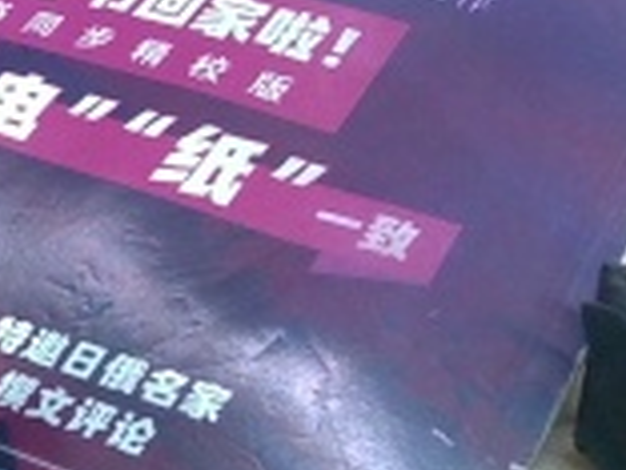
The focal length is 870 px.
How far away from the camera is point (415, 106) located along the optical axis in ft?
0.406

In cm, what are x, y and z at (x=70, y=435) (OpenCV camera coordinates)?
(-2.8, 2.3, 9.7)

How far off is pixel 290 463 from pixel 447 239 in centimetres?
3.5

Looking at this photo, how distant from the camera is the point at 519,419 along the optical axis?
0.099 metres

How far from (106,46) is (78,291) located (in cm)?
4.2

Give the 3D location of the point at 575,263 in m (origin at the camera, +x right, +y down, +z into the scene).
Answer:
(0.031, 0.004, 0.110)

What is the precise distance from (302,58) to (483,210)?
35 mm

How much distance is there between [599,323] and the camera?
87 millimetres

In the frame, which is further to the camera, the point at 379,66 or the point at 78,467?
the point at 379,66

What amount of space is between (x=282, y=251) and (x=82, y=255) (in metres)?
0.026

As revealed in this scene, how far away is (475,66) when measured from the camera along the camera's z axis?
128 millimetres

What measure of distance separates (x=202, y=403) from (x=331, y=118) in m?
0.045

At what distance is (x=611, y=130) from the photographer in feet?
0.399

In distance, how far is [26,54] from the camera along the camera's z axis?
129 millimetres

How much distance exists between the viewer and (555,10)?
0.438 feet

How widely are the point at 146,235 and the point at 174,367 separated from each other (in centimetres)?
1.9

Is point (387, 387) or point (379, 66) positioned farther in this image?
point (379, 66)

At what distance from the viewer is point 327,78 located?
0.126 metres

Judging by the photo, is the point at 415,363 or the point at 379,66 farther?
the point at 379,66

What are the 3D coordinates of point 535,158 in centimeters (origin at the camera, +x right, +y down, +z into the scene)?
(2.9, -1.0, 11.9)

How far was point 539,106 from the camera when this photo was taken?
0.406 ft
